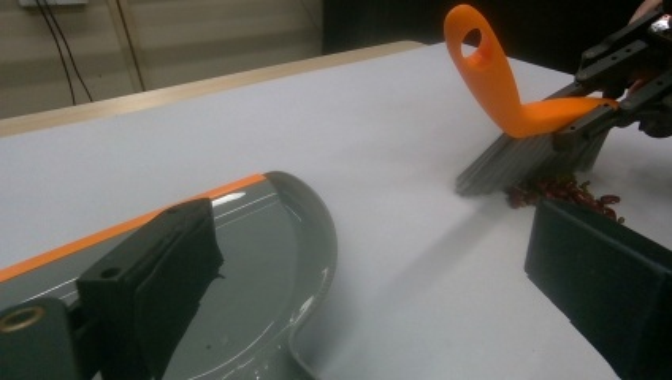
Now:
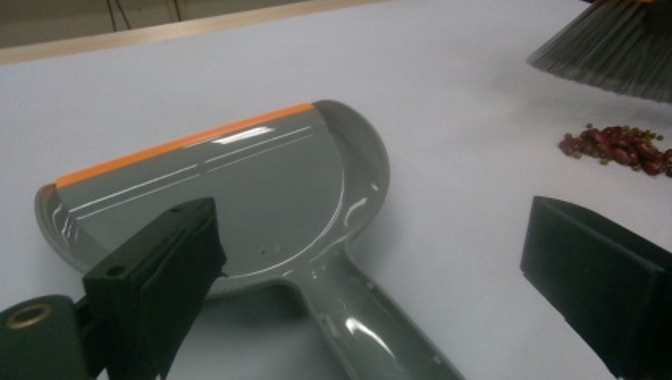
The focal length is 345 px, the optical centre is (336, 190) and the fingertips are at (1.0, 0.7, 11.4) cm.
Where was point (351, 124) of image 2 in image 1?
[301, 195]
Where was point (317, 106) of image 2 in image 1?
[268, 177]
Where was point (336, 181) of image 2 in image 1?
[289, 257]
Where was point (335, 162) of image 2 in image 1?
[287, 236]
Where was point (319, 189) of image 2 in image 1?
[271, 268]
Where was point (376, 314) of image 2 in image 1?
out of view
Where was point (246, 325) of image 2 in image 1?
out of view
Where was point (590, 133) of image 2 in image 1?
[532, 183]
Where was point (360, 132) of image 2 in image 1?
[310, 204]
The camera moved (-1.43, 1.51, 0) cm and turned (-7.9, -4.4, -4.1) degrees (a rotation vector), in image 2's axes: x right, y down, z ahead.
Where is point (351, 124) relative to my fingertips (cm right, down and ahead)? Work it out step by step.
Match in image 1: (301, 195)
Lens distortion: small
Corrected for the turn = (301, 195) rotated by (7.9, 4.4, 4.1) degrees = (329, 146)
Parallax in x = 329 - 351 = -22 px
Pixels from centre = 329 - 336 = -7 px
Depth = (focal length * move right - pixels from centre * move ahead) / parallax = (345 * (-1.43) - (-7) * 0) / (-22) = (-493.35 - 0) / (-22) = -493.35 / (-22) = 22.4 cm
Right of the camera = (x - centre x) * depth / focal length = (351 - 336) * 22.4 / 345 = 1.0 cm
Down from the camera = (y - centre y) * depth / focal length = (124 - 190) * 22.4 / 345 = -4.3 cm
Offset = (right, down, depth) - fingertips = (1.0, -4.3, 22.4) - (1.0, 0.7, 11.4) = (0.0, -5.0, 11.0) cm
Between the fingers? no
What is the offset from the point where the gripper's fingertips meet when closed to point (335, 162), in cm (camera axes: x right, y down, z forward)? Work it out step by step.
Match in image 1: (287, 236)
Lens distortion: small
Corrected for the turn = (287, 236) rotated by (7.9, 4.4, 4.1) degrees = (313, 185)
Parallax in y = 185 - 162 = 23 px
Pixels from centre = 185 - 190 = -5 px
Depth = (focal length * move down - pixels from centre * move ahead) / parallax = (345 * 1.51 - (-5) * 0) / 23 = (520.95 - 0) / 23 = 520.95 / 23 = 22.7 cm
Right of the camera = (x - centre x) * depth / focal length = (335 - 336) * 22.7 / 345 = -0.1 cm
Down from the camera = (y - centre y) * depth / focal length = (162 - 190) * 22.7 / 345 = -1.8 cm
Offset = (right, down, depth) - fingertips = (-0.1, -1.8, 22.7) - (1.0, 0.7, 11.4) = (-1.1, -2.5, 11.3) cm
Between the fingers? no
